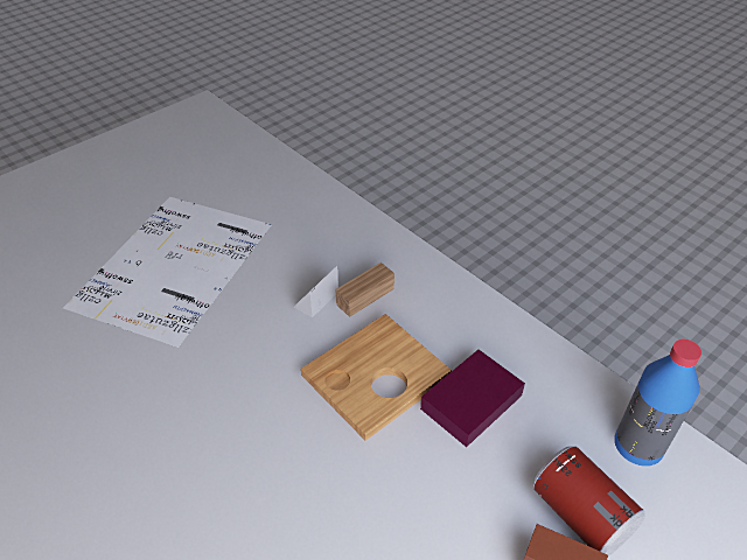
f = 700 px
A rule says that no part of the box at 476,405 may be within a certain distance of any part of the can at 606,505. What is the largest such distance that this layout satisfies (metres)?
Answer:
0.098
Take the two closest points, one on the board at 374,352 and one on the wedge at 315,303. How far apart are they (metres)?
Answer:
0.078
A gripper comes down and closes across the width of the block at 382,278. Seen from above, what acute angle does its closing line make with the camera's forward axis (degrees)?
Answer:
41
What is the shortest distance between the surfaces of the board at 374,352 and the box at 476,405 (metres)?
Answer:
0.007
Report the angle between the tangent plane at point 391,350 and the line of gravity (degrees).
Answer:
90
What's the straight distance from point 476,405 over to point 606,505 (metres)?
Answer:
0.208
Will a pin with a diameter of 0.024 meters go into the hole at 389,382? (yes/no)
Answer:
Yes.
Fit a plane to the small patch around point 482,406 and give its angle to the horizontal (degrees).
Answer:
0
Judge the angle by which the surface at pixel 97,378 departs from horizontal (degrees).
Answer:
0
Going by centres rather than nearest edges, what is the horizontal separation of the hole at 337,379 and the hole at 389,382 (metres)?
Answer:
0.071
